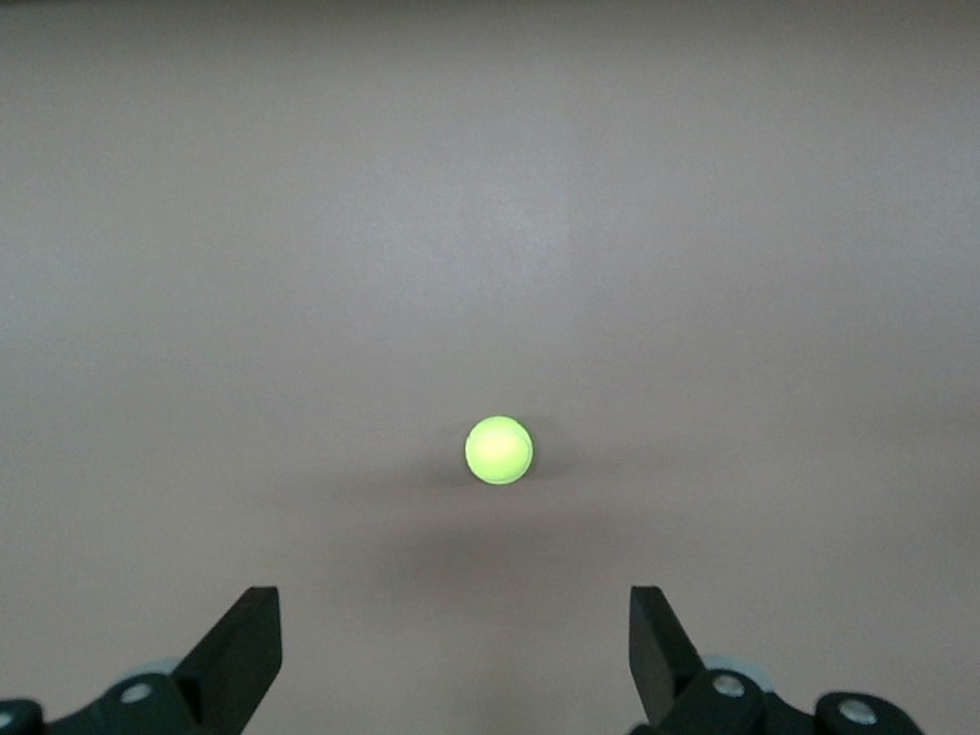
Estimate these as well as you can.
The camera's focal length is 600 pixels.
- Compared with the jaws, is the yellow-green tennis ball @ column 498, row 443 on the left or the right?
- Right
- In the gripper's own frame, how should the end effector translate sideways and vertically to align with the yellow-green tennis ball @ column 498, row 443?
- Right: 1.3 centimeters, down: 3.6 centimeters
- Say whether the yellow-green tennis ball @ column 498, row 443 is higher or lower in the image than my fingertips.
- Higher
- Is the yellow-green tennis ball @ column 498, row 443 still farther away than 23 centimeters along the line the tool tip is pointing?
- Yes
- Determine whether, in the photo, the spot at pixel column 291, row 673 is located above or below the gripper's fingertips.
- Below
